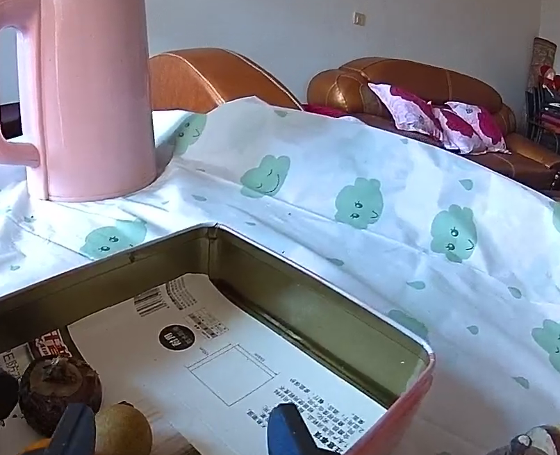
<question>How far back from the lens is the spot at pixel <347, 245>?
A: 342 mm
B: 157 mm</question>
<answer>A: 342 mm</answer>
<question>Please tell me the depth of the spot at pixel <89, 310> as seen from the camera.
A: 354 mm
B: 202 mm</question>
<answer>B: 202 mm</answer>
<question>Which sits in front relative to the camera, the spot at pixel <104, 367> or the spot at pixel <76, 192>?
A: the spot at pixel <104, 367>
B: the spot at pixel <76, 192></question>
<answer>A: the spot at pixel <104, 367></answer>
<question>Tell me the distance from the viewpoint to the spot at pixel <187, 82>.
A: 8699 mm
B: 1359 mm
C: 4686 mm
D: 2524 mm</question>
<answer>B: 1359 mm</answer>
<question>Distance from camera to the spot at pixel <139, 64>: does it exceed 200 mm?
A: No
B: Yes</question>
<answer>B: Yes</answer>
